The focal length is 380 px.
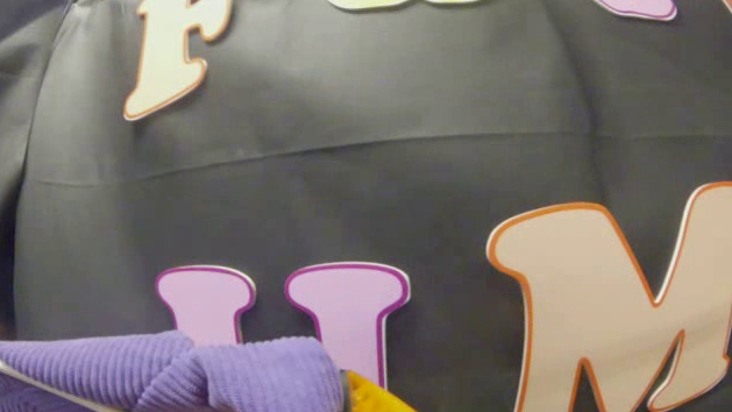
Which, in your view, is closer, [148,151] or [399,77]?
[399,77]

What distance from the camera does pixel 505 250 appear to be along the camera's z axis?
0.313 m

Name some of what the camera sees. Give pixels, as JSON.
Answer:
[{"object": "purple jacket", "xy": [97, 371]}]

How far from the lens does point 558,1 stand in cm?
39.8

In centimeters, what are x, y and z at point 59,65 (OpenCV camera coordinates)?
(-63.9, -35.6, 53.7)

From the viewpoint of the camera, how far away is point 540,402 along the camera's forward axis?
0.301 meters

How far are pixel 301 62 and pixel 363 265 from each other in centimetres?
29.5

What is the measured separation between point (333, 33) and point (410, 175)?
24.7cm

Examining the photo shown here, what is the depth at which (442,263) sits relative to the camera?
1.157 ft

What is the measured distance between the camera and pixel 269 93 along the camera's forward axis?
0.435 metres

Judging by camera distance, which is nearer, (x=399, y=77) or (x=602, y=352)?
(x=602, y=352)

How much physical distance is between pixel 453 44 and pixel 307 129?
0.693 ft

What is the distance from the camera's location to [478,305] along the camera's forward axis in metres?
0.339

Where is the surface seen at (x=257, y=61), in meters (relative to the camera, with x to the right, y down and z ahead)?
(-0.141, -0.224, 0.453)

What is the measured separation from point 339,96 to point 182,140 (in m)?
0.227

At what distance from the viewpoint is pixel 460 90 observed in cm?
38.1

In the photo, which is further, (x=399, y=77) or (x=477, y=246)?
(x=399, y=77)

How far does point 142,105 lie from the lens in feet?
1.604
